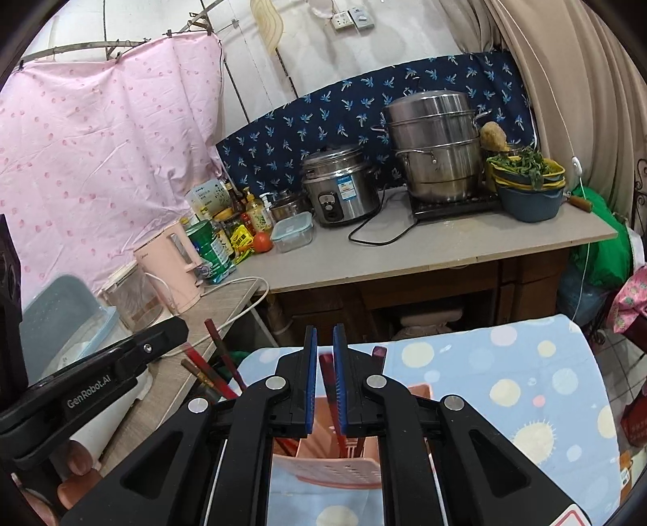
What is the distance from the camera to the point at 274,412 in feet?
0.218

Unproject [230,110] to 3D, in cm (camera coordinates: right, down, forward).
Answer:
(-49.5, -84.1, 104.1)

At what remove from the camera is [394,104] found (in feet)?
1.866

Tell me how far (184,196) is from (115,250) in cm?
45.5

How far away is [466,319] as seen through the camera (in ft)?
3.247

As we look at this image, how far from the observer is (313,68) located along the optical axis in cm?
86.5

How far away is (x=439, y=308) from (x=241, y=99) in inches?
54.52

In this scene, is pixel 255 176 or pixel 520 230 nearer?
pixel 520 230

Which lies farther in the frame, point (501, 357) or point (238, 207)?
point (238, 207)

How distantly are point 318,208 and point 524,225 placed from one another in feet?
2.162

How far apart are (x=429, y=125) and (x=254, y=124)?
0.795 meters

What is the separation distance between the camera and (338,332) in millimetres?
115

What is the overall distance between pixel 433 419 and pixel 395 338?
3.497ft

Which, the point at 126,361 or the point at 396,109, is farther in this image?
the point at 396,109

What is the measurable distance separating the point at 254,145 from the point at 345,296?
824mm

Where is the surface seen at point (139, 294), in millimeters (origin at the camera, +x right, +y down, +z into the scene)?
(-554, 67, 597)

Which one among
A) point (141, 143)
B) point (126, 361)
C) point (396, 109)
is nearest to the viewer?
point (126, 361)

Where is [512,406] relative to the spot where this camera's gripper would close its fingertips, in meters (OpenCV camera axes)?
(0.248, 0.142, 0.098)

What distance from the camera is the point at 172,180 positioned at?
0.868m

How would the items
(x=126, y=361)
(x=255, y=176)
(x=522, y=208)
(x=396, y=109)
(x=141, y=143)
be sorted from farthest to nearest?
(x=255, y=176)
(x=141, y=143)
(x=396, y=109)
(x=522, y=208)
(x=126, y=361)

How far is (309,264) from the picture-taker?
2.353 ft

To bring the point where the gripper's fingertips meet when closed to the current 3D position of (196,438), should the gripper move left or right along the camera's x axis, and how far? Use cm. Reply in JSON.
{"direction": "left", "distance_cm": 3.4}

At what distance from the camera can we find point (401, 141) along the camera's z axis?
622 millimetres

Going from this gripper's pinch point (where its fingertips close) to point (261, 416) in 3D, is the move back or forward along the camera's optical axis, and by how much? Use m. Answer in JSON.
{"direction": "back", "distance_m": 0.070}

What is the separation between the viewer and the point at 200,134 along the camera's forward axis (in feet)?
3.033

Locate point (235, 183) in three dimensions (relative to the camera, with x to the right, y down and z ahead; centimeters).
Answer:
(-46.4, -46.0, 118.2)

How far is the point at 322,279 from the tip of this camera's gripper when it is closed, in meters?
0.495
